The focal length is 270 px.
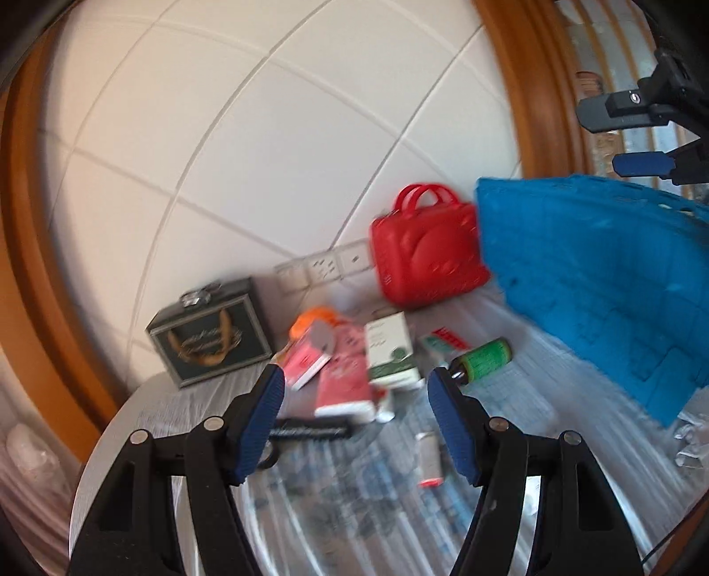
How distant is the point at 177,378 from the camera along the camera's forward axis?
54.3 cm

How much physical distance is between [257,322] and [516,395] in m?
0.53

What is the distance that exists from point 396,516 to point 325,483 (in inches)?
4.30

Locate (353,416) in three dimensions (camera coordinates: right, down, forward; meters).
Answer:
(0.002, 0.177, 0.385)

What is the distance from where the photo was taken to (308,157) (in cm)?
58.4

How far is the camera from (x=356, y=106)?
0.56m

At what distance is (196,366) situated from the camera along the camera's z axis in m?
0.55

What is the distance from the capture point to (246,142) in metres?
0.53

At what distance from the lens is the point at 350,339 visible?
512 mm

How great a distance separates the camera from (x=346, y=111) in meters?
0.56

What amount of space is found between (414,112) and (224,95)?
49.7cm

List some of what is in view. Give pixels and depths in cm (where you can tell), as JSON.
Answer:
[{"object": "red toy case", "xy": [428, 252], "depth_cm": 58.2}, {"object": "blue crate", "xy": [598, 283]}, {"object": "small tube", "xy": [430, 461], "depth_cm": 29.4}, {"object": "green bottle", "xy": [483, 357], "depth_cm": 40.0}, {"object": "dark box", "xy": [213, 332], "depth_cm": 54.0}, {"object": "pink packet", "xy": [344, 377], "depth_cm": 43.4}]

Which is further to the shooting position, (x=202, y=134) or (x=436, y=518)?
(x=202, y=134)

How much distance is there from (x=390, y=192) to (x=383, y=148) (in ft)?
0.40

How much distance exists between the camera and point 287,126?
1.772 ft

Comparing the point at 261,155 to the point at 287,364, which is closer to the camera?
the point at 287,364

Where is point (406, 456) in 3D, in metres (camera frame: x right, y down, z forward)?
(0.074, 0.215, 0.325)
